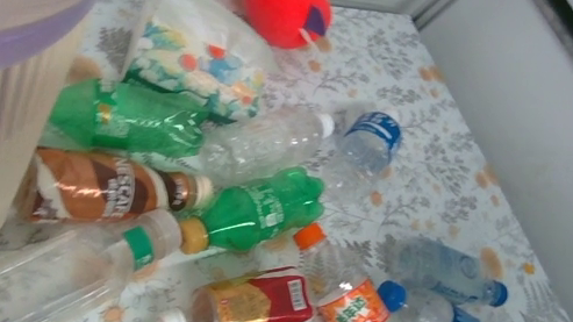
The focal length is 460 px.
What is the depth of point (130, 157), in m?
0.406
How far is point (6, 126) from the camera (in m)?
0.177
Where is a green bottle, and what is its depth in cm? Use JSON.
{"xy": [137, 120], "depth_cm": 39.6}
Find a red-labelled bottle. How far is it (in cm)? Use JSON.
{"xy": [252, 309], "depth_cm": 37.0}
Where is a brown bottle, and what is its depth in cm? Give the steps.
Pixel: (101, 190)
Edges: (118, 156), (118, 220)
Apparent span = 220 - 156 = 64 px
Real span ~ 5.2 cm
Distance from the camera = focal length * real span / apparent span = 460 * 5.2 / 64 = 37.4 cm
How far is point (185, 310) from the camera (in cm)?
36.9
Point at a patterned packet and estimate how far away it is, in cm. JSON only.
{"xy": [194, 56], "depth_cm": 45.0}
